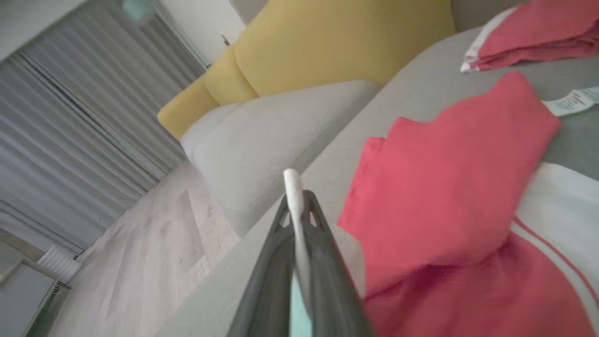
Give me the depth of the spot at pixel x=78, y=47.
[1] 2.5 m [2] 0.5 m [3] 1.1 m
1
What's the camera depth reading for the spot at pixel x=131, y=295?
[1] 2.1 m [2] 0.8 m [3] 1.3 m [4] 3.5 m
3
Identify the one closer to the camera: the spot at pixel x=161, y=187 or the spot at pixel x=189, y=246.
[1] the spot at pixel x=161, y=187 [2] the spot at pixel x=189, y=246
2
is the spot at pixel x=375, y=123 behind the spot at pixel x=202, y=266 depth-wise
[1] No [2] Yes
1
What's the z-distance of the spot at pixel x=89, y=52 from the camera?
[1] 2.5 m [2] 4.6 m
1
Length of the straight line joining the spot at pixel x=89, y=52 and the spot at pixel x=161, y=187?
[1] 3.2 m [2] 0.6 m [3] 1.0 m [4] 1.8 m
4
